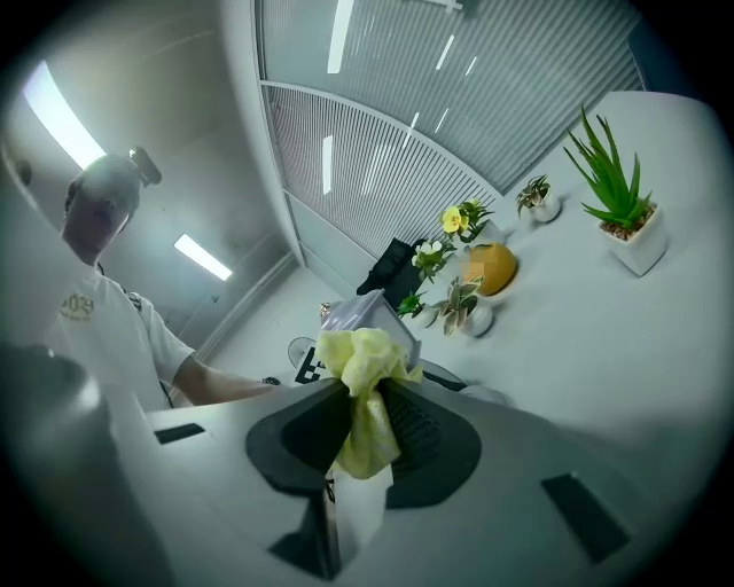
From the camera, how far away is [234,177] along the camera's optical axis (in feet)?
5.53

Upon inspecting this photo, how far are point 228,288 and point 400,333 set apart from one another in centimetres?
384.5

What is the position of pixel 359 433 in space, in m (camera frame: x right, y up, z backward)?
(-0.004, -0.092, -0.094)

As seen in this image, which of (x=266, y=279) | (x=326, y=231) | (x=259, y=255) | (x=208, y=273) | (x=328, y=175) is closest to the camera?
(x=328, y=175)

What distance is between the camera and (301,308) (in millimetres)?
3597

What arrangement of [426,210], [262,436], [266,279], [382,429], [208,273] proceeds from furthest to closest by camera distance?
[266,279] > [208,273] > [426,210] > [382,429] > [262,436]

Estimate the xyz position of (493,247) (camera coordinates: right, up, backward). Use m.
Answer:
(0.216, 0.077, -0.248)

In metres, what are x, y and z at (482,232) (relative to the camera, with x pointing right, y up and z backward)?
(0.257, 0.133, -0.328)

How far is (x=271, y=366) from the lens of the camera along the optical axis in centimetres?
312.7

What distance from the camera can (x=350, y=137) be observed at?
0.78m

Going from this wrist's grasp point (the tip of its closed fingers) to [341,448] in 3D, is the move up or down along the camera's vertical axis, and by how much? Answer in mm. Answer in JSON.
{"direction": "down", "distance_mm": 49}

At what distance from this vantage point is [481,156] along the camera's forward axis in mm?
502

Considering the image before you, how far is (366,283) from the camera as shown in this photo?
1.86m

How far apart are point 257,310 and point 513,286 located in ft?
13.50

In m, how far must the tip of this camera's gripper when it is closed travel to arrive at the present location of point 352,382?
0.01

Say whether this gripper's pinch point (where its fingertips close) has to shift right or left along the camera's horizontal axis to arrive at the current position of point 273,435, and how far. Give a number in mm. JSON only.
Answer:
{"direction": "left", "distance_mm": 25}

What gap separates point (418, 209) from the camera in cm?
91.4

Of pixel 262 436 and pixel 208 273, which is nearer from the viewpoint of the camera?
pixel 262 436

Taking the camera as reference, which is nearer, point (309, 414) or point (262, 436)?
point (262, 436)

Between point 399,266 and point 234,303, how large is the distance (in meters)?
3.72

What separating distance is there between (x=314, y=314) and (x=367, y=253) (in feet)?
7.90

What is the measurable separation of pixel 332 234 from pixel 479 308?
1.84 metres

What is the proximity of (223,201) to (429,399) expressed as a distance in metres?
2.91

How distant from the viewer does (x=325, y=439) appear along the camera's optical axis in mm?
76

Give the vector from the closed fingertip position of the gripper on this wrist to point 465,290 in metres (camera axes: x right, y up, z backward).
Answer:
(0.142, 0.056, -0.109)

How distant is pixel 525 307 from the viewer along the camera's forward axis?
0.18 m

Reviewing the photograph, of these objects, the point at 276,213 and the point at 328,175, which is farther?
the point at 276,213
